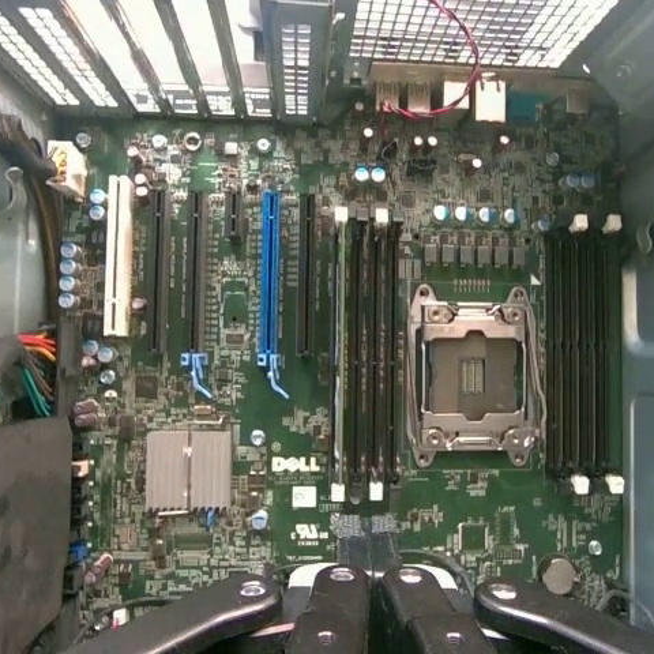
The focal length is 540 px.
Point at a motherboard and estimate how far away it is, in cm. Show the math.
Pixel: (337, 368)
Edge pixels: (83, 360), (617, 354)
Size in the image = sqrt((617 - 83)^2 + (360 - 354)^2) = 534 px
True size ≈ 30.1 cm
Depth = focal length * true size / size in the image = 540 * 30.1 / 534 = 30.4 cm
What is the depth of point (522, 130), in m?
0.32
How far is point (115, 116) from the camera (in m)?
0.30
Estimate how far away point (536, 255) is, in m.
0.32
